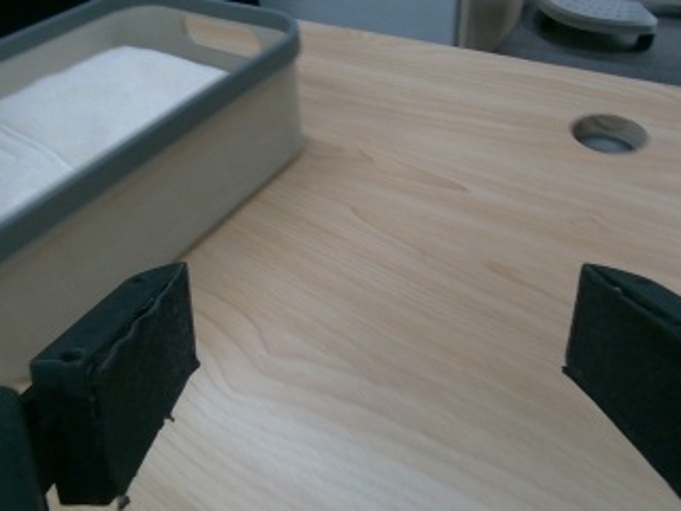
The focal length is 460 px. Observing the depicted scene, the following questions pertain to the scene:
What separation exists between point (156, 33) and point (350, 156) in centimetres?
19.6

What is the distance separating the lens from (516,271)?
0.25 meters

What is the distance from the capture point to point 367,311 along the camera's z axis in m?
0.24

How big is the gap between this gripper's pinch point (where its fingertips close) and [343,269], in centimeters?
15.0

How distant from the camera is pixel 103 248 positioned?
224 millimetres

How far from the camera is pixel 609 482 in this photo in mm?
177

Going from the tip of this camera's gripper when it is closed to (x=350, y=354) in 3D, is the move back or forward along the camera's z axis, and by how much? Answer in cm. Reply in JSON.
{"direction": "forward", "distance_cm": 11.3}

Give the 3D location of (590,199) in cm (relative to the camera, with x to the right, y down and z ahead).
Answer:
(15.2, -3.4, 28.1)

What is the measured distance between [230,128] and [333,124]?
120mm

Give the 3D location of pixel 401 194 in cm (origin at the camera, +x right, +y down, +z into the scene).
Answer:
(3.9, -3.9, 30.1)

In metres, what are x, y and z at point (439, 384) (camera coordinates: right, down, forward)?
(0.045, 0.059, 0.211)

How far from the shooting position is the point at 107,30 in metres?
0.36

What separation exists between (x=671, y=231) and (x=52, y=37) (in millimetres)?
427

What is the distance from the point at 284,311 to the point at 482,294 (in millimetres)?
104

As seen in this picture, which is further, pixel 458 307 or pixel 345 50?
pixel 345 50

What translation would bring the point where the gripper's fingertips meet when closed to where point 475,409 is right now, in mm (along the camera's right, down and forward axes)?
(50, 61, 89)

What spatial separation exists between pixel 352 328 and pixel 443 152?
158mm

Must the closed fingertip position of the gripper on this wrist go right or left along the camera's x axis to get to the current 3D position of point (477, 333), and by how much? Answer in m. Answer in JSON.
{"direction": "right", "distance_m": 0.059}

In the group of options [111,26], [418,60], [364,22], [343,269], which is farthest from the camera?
[364,22]

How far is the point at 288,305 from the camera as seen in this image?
0.816ft

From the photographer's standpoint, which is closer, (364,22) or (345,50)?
(345,50)

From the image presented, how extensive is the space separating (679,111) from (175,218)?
1.171 feet

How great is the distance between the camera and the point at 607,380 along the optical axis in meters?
0.08

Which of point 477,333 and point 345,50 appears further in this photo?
point 345,50

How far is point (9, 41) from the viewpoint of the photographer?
31.4cm

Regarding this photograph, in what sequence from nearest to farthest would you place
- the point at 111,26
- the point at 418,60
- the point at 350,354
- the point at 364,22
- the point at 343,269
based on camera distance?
the point at 350,354, the point at 343,269, the point at 111,26, the point at 418,60, the point at 364,22

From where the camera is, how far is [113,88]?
1.017 ft
